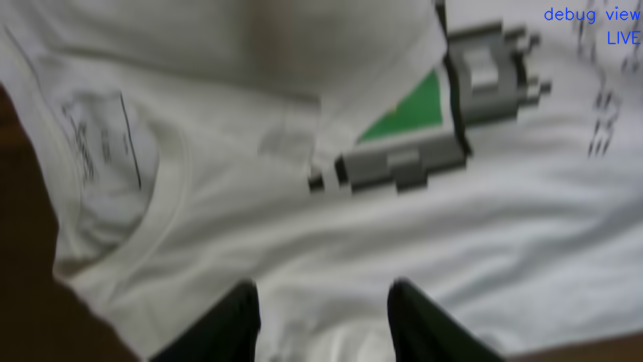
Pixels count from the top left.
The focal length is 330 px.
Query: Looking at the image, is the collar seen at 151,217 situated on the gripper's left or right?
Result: Left.
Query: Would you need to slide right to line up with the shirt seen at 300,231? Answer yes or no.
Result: No.
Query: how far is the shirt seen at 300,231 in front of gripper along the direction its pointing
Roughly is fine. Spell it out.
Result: Ten centimetres.
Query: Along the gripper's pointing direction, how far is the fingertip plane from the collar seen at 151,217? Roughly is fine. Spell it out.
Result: Ten centimetres.
